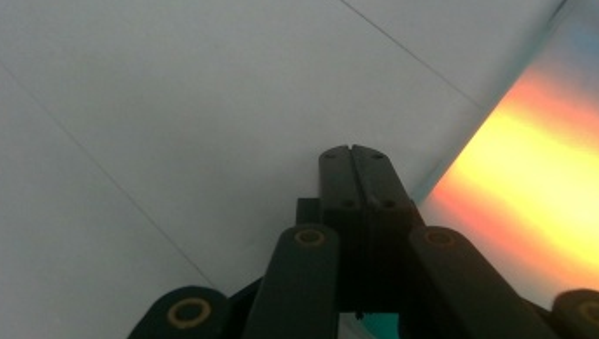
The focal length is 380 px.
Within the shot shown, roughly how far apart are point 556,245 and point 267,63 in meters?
0.100

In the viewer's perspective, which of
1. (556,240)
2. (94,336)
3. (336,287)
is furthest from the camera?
(94,336)

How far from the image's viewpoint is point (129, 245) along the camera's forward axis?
124mm

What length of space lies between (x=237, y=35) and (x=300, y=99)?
3.0cm

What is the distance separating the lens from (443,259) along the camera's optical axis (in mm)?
65

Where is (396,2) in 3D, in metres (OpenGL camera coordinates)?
(0.030, 0.052, -0.115)

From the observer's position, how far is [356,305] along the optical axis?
3.03 inches

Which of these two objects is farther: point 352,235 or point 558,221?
point 558,221

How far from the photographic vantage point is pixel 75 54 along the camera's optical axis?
0.133 metres

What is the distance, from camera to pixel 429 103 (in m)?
0.110

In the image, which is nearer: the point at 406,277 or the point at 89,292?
the point at 406,277

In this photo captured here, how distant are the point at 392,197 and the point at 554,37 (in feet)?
0.249

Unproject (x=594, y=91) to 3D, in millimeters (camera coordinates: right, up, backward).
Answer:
(84, 22, -103)

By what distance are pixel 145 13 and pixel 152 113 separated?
3.6 cm

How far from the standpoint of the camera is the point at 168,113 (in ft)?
0.410

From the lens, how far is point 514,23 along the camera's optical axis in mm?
108

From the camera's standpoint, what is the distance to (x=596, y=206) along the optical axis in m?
0.100

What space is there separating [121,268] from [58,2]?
0.096 metres

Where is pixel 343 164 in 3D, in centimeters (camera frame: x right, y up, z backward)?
(1.1, 0.1, -9.2)

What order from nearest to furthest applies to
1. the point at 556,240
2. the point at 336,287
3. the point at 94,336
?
the point at 336,287, the point at 556,240, the point at 94,336

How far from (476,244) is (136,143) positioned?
0.109 m

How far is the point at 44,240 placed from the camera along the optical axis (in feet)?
0.423

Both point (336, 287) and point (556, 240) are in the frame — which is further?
point (556, 240)
